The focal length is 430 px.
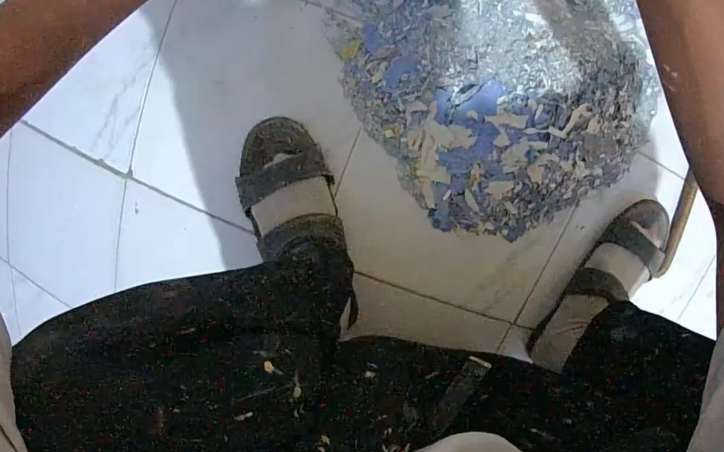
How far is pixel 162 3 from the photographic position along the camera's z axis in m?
0.453

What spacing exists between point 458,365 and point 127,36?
0.579 m

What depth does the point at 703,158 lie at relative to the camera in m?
0.208

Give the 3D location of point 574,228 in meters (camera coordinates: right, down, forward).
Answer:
(0.279, 0.005, 0.512)

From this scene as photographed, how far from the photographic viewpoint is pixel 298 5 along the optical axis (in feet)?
1.478

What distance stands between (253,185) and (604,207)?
44.9 cm

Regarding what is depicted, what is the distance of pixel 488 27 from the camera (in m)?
0.431

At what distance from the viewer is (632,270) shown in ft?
1.607

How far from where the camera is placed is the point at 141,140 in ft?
1.701

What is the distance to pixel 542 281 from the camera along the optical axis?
0.541 meters

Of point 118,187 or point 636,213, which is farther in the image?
point 118,187

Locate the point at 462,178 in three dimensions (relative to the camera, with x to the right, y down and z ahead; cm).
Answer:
(11.8, -5.6, 49.0)

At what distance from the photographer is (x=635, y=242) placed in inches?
19.16

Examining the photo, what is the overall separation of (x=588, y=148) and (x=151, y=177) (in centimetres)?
57.2

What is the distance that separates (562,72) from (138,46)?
0.538 meters

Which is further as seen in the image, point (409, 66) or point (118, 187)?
point (118, 187)

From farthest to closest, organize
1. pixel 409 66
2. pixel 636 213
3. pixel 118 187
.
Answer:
pixel 118 187, pixel 636 213, pixel 409 66

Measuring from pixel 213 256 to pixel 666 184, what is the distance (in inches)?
25.11

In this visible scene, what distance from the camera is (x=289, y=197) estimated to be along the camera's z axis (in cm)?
49.5

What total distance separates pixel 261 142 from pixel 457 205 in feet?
0.814

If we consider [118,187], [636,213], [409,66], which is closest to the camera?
[409,66]

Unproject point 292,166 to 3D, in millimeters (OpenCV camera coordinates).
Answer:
(-82, -68, 489)
